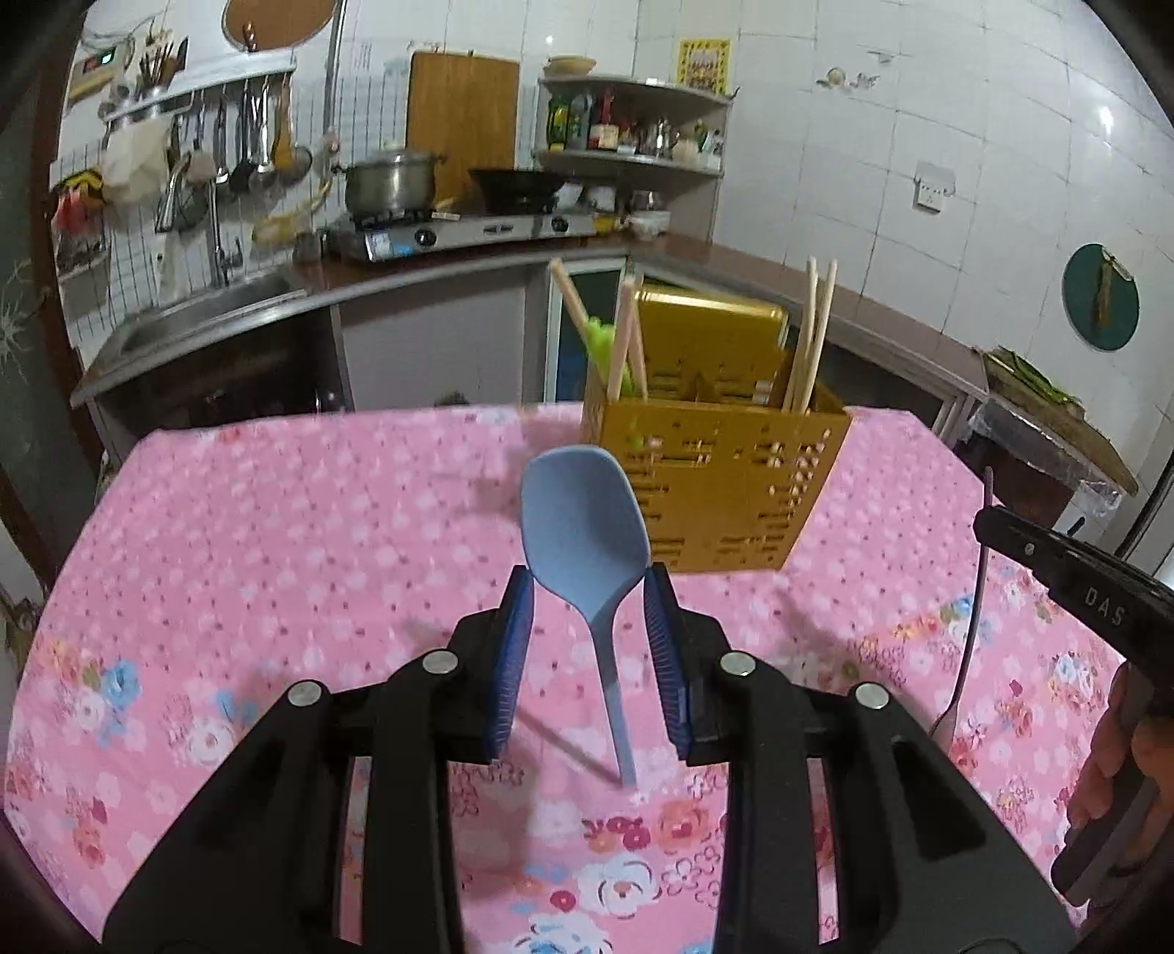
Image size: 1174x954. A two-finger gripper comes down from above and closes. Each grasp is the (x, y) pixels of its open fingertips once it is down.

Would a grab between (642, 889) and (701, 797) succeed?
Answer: No

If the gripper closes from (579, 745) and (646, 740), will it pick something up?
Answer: Yes

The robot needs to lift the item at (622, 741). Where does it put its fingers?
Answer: [[606, 773], [642, 726]]

